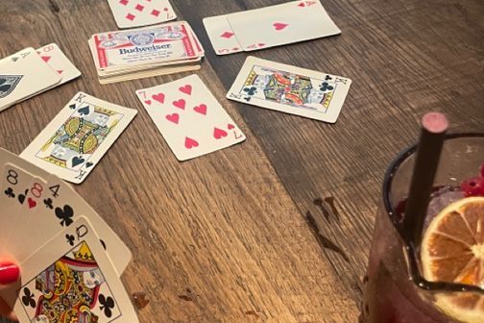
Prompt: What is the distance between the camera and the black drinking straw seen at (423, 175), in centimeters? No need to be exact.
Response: About 41 centimeters

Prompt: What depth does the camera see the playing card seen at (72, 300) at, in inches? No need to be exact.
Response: About 19 inches

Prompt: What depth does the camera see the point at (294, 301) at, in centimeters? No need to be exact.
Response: About 53 centimeters

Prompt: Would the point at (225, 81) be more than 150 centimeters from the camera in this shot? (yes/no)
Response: No

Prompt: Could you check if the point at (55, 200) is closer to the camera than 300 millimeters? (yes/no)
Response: No

